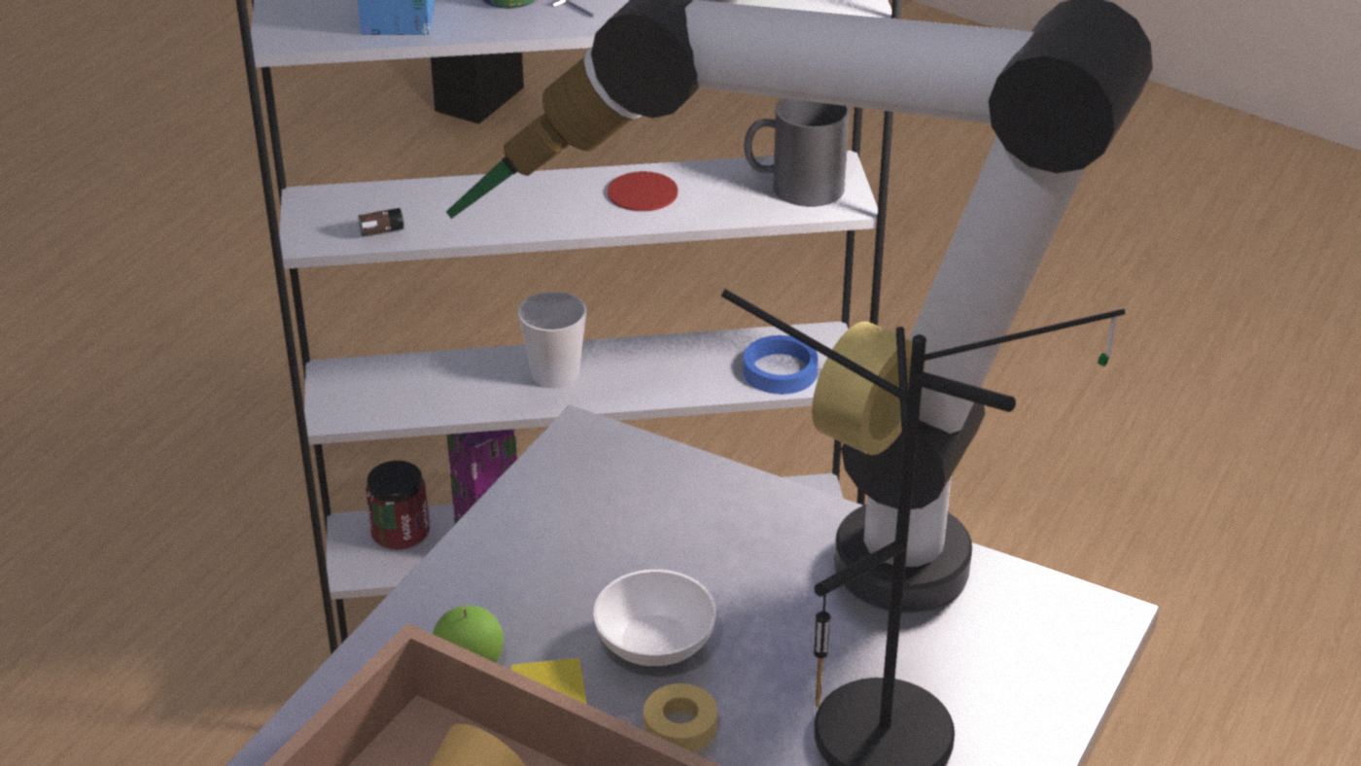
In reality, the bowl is 0.11 metres wide.
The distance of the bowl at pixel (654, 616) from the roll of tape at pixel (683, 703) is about 0.12 metres.
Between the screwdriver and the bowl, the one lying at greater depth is the bowl.
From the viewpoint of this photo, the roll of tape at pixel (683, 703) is 1.84 metres away.
